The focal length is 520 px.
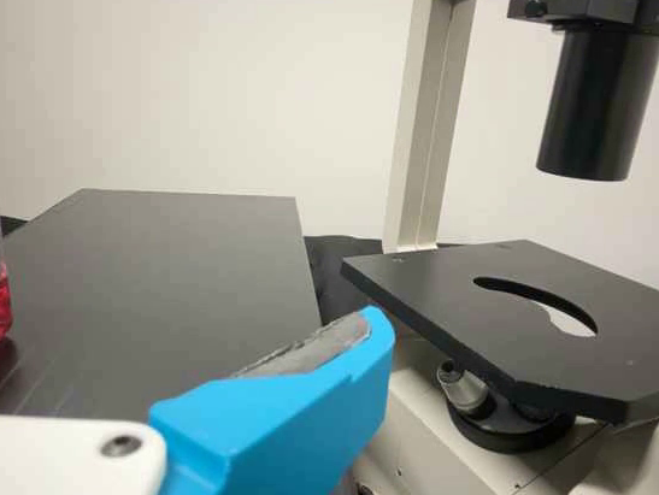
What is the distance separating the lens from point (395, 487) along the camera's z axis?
378 mm

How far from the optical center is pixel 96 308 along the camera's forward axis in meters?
0.32

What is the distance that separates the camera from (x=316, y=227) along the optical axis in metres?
1.07

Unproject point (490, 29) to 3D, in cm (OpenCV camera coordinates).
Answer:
(28.9, -39.2, 96.4)

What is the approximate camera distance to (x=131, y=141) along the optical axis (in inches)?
39.38

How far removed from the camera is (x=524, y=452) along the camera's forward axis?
308 millimetres

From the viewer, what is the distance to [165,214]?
20.41 inches

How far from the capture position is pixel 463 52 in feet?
1.27

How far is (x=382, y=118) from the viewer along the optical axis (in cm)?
101.5

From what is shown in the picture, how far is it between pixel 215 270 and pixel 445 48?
23.2 cm

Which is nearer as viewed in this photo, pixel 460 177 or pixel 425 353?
pixel 425 353

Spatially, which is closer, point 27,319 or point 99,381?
point 99,381

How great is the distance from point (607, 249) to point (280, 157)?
2.279 feet

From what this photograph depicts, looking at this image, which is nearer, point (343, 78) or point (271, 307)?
point (271, 307)

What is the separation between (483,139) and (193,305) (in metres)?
0.83

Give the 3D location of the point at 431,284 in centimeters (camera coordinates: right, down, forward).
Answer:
(6.4, 2.3, 32.8)

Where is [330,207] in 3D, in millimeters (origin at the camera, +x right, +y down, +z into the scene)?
(2, -81, 1062)

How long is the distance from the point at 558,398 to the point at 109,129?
0.96 metres

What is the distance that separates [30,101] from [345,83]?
58.4 cm

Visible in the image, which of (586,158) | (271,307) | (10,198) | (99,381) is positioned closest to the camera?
(99,381)

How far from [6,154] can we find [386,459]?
0.96 m

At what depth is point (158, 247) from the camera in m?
0.43

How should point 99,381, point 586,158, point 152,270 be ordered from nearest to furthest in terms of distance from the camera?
point 99,381 → point 586,158 → point 152,270
